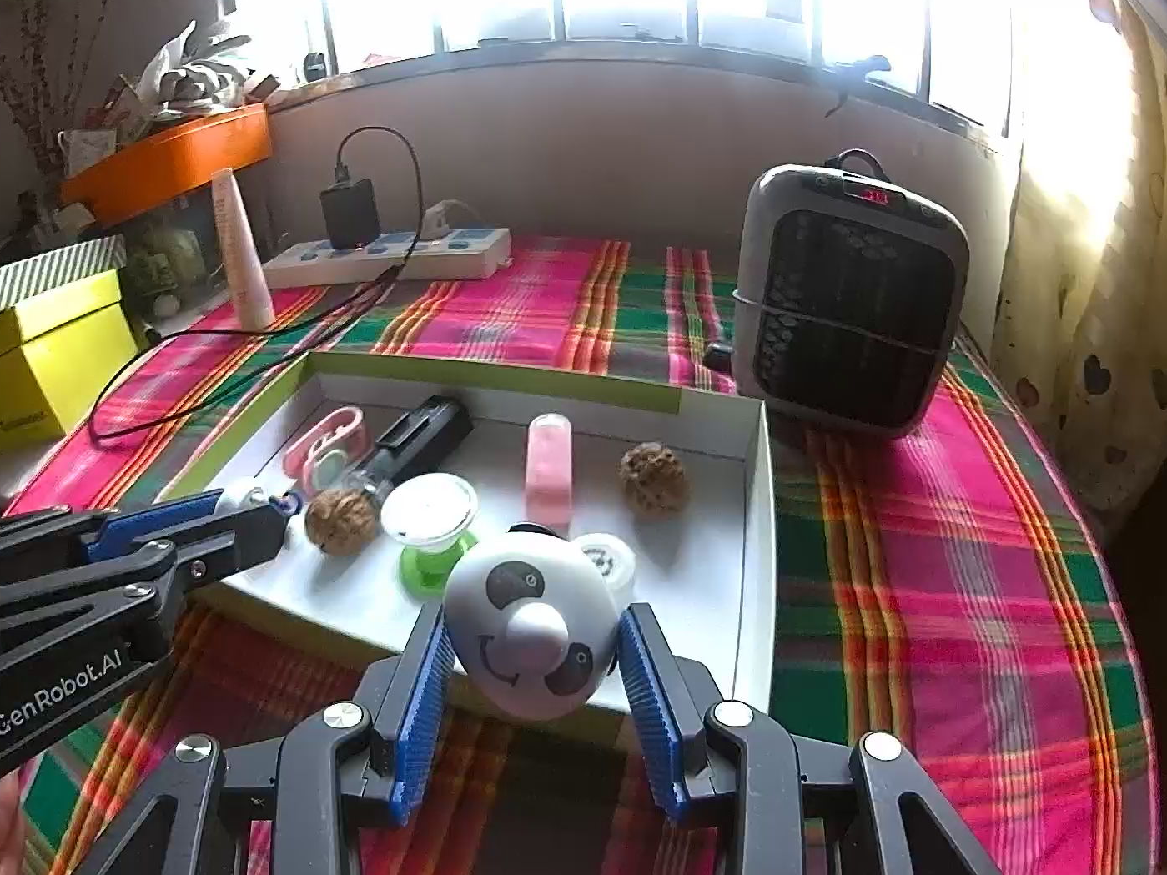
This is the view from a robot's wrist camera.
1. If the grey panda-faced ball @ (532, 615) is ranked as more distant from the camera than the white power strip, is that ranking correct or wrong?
Wrong
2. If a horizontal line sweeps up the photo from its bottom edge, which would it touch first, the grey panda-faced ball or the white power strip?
The grey panda-faced ball
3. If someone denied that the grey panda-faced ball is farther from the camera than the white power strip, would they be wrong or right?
Right
